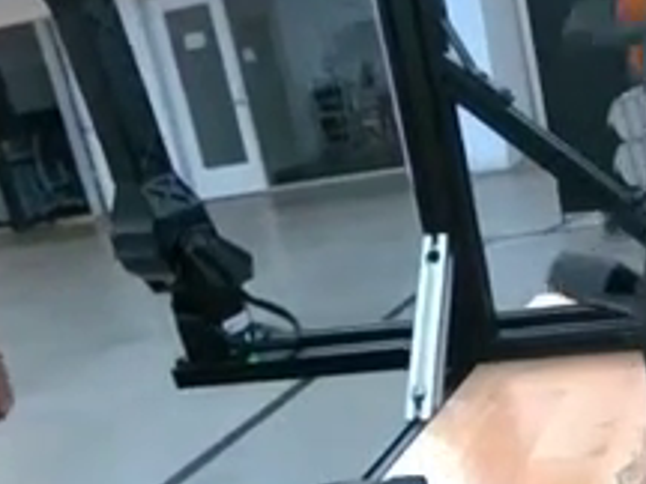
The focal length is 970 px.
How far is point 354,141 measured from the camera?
17.087 feet

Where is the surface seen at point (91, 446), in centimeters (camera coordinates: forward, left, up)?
(341.9, 74.9, -69.1)

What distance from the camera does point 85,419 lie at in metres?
3.702

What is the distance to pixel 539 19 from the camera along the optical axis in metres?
4.829

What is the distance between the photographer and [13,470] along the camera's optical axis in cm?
333.9

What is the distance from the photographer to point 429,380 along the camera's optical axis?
0.681 metres

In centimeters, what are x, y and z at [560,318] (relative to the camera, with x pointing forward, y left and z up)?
(76.4, -19.1, -6.1)

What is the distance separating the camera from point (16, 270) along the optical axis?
5.592 meters

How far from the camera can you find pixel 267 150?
211.15 inches

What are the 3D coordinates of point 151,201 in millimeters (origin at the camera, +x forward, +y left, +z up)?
(818, 129, 29)

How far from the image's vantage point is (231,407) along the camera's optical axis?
11.297ft

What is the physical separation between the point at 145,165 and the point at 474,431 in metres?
0.354

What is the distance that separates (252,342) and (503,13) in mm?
4543

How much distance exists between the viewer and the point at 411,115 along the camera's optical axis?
719 millimetres
